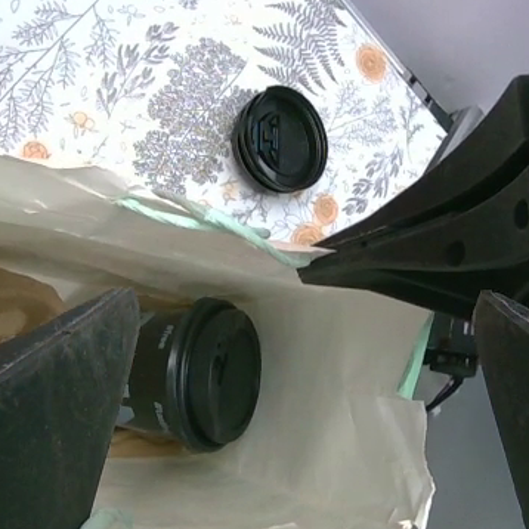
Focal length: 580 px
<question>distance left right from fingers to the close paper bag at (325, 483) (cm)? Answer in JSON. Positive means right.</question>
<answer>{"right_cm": 0.8}</answer>
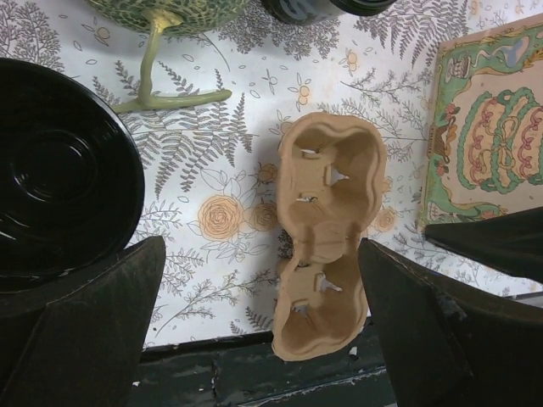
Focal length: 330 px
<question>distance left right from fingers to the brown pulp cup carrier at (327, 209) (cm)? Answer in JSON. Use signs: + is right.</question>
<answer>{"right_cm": 5.8}</answer>
